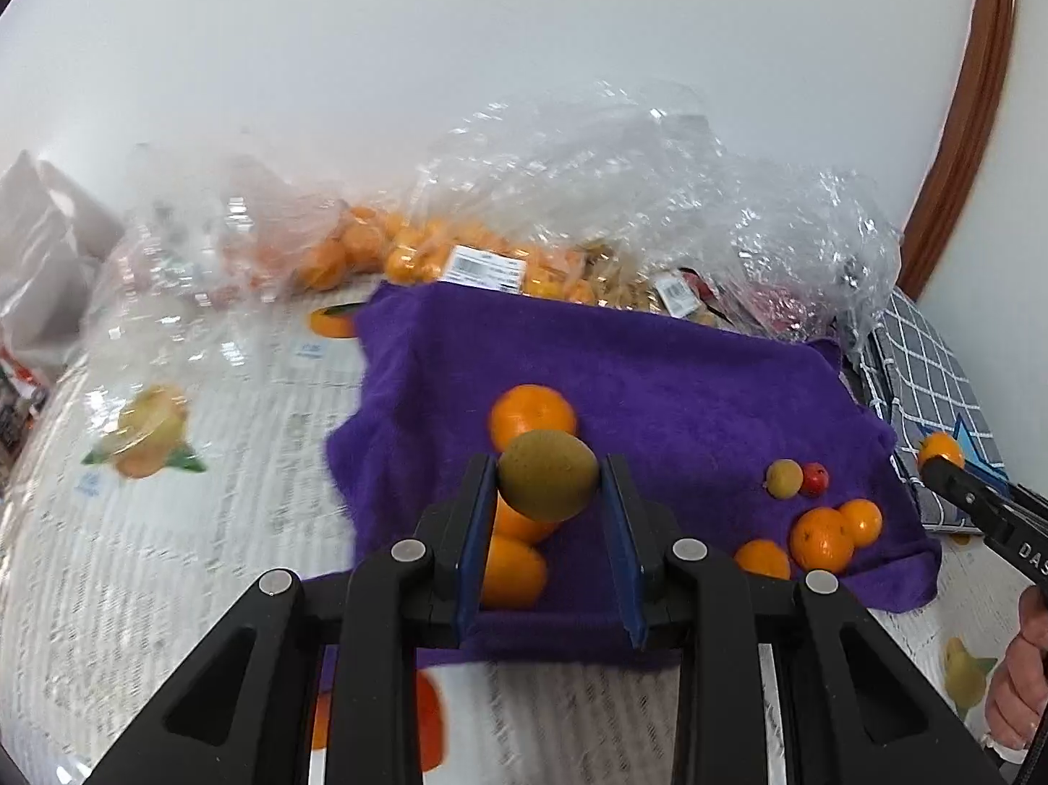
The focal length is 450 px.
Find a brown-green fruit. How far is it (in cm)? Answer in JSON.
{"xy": [547, 475], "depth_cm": 11.1}
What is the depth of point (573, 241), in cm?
36.2
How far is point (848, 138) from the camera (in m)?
0.415
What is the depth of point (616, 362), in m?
0.307
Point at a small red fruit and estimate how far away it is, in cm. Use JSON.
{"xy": [816, 478], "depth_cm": 24.1}
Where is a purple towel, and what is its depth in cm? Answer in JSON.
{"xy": [700, 407], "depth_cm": 29.6}
